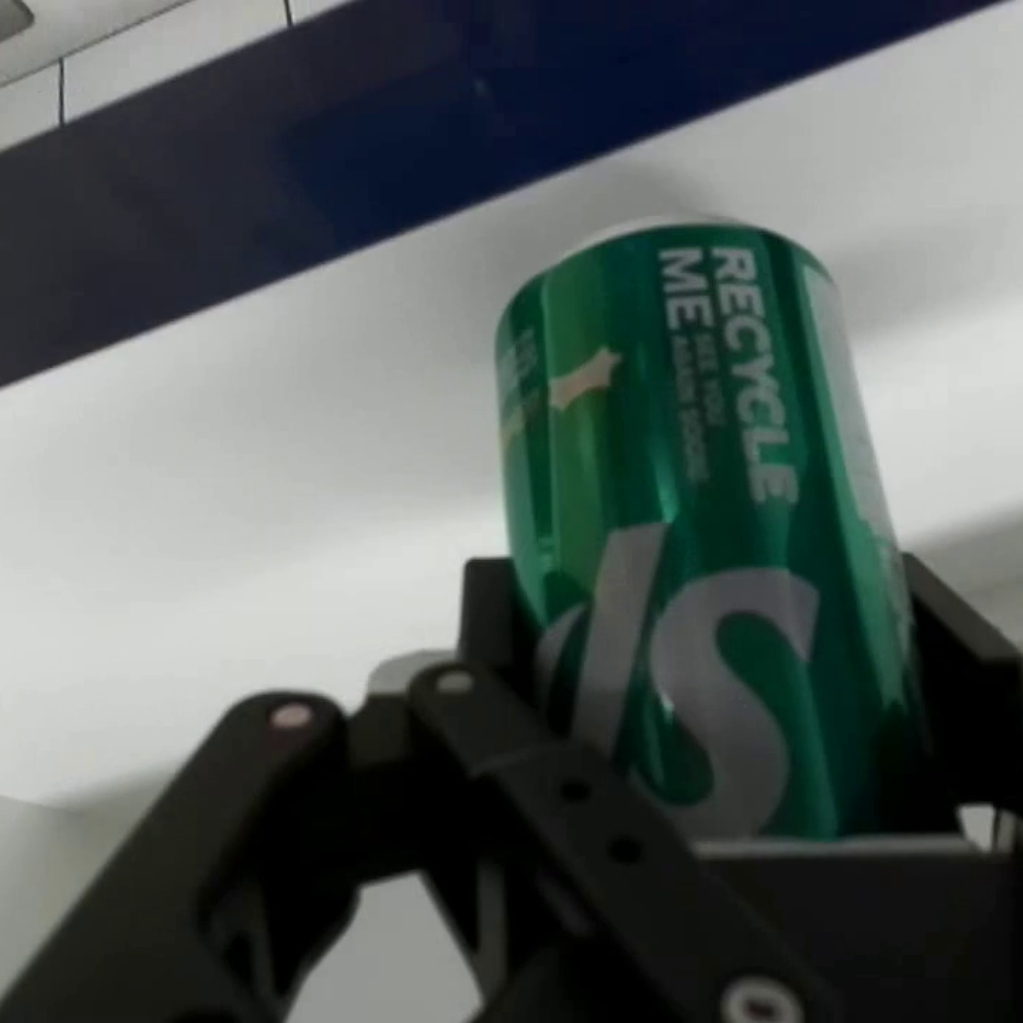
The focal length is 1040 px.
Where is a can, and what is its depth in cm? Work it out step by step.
Location: (692, 428)
Edges: (519, 586), (885, 504)
Apparent size = sqrt((885 - 519)^2 + (586 - 504)^2) = 375 px
Real size: about 5.2 cm
Depth = focal length * real size / apparent size = 1040 * 5.2 / 375 = 14.4 cm
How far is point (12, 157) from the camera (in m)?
0.248
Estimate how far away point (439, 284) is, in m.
0.215
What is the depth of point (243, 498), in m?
0.268
